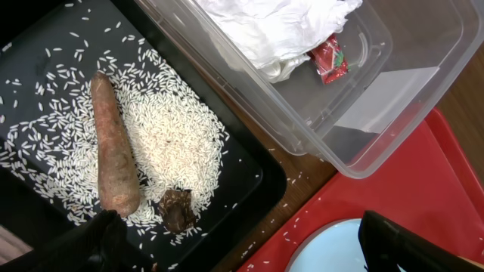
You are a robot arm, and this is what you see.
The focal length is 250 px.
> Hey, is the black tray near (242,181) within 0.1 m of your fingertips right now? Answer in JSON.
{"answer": false}
